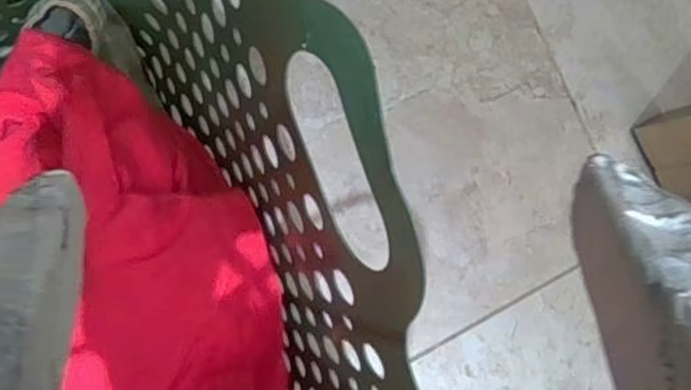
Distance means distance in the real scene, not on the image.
[INFO] distance from pixel 72,158 to pixel 207,250: 9.7 cm
[INFO] deeper of pixel 162,52 and pixel 72,158: pixel 162,52
[INFO] dist pixel 162,52 to pixel 391,6: 28.7 cm
[INFO] pixel 228,263 to pixel 510,186 dist: 37.9 cm
[INFO] pixel 307,31 camera depth: 37.6 cm
[INFO] pixel 391,6 camera distance: 81.0 cm
